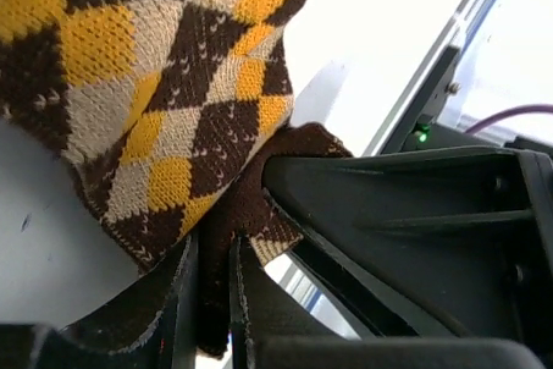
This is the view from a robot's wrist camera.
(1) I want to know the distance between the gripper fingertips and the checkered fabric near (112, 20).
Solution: 8.4 centimeters
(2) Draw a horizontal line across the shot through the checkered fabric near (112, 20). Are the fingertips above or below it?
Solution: below
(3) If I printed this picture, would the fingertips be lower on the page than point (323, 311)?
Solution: no
